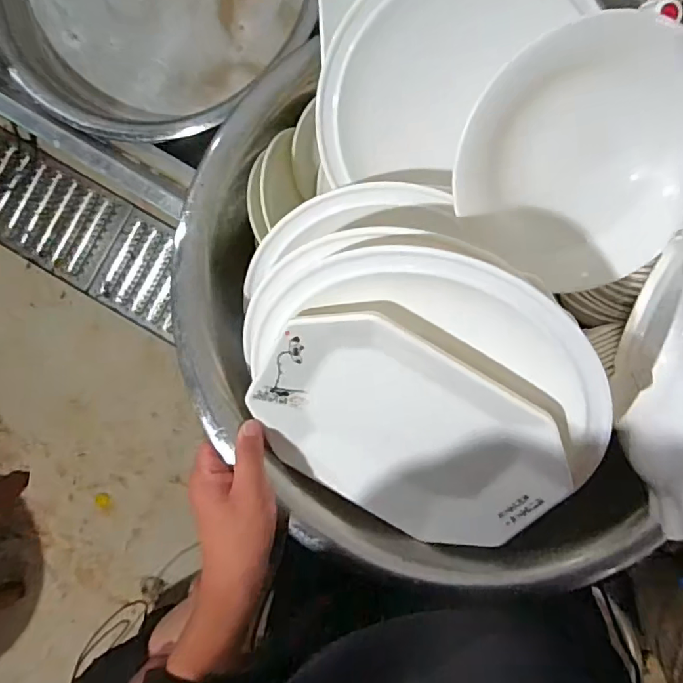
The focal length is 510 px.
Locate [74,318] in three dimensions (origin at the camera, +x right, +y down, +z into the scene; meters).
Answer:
(-0.763, -0.078, 1.550)

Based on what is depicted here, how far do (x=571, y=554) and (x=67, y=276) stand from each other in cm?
147.9

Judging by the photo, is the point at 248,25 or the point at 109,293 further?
the point at 109,293

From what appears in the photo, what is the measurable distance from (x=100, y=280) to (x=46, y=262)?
16.7 cm

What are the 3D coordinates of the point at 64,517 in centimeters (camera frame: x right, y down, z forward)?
(-79.4, 49.7, 163.9)

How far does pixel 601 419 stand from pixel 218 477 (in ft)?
1.013

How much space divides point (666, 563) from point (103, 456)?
5.152ft

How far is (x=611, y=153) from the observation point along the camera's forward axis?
0.410 metres

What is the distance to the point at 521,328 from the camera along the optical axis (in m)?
0.366

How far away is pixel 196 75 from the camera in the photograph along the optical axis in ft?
2.285

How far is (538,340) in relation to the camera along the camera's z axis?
1.195 ft

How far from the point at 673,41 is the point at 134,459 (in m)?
1.635

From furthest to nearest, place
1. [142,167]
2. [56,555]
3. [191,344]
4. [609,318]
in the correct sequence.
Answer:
1. [56,555]
2. [142,167]
3. [609,318]
4. [191,344]

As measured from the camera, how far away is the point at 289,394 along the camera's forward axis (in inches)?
18.05

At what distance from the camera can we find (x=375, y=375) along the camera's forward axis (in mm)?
434

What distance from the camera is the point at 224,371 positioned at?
490 millimetres

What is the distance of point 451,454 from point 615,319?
0.797ft

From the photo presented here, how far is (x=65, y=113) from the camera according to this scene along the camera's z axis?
64.4 centimetres

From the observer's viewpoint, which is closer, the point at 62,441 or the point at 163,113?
the point at 163,113

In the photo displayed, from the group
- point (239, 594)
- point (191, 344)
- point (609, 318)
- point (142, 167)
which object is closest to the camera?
point (239, 594)

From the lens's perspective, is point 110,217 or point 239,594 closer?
point 239,594

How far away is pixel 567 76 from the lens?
1.232 feet

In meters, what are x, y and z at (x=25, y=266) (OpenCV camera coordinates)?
(-0.906, -0.229, 1.542)
